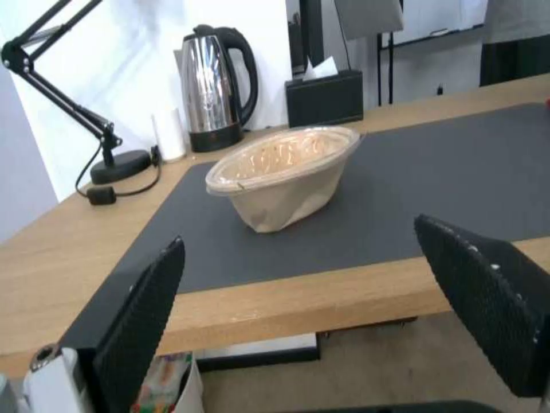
Let me know the depth of the point at column 429, row 73.
A: 429 cm B: 259 cm
Answer: B
Tell me the distance from the viewpoint to the point at column 455, row 331.
A: 73 cm B: 128 cm C: 223 cm
Answer: B
Quick one: depth of the shallow beige oval bowl at column 283, row 172?
A: 194 cm B: 29 cm C: 55 cm D: 103 cm
Answer: B
Which is closest to the camera between the point at column 217, row 86 and the point at column 442, row 88?
A: the point at column 442, row 88 B: the point at column 217, row 86
Answer: B
Estimate the true distance between the shallow beige oval bowl at column 283, row 172 and the point at column 442, row 88.
A: 293 cm B: 544 cm C: 1012 cm D: 157 cm
Answer: A
Looking at this photo, what's the depth of the point at column 382, row 362?
A: 121 cm B: 38 cm C: 68 cm D: 22 cm
Answer: A
What's the camera depth reading for the point at column 96, row 354?
A: 13 cm B: 2 cm C: 7 cm D: 4 cm
Answer: C
